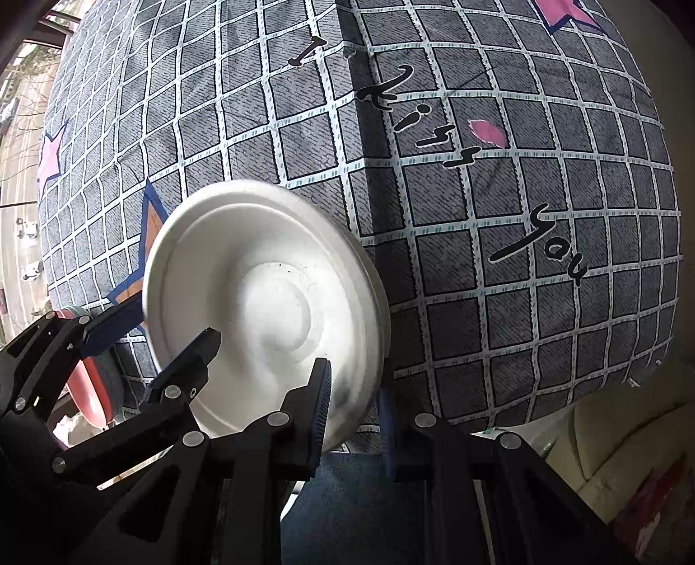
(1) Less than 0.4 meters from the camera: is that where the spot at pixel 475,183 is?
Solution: Yes
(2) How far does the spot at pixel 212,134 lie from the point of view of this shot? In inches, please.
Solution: Approximately 7.7 inches
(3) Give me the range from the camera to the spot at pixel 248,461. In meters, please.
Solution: Approximately 0.056 meters
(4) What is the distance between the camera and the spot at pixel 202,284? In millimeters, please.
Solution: Approximately 154 millimeters
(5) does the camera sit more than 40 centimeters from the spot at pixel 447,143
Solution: No
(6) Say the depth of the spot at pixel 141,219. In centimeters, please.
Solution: Approximately 22.2 centimeters
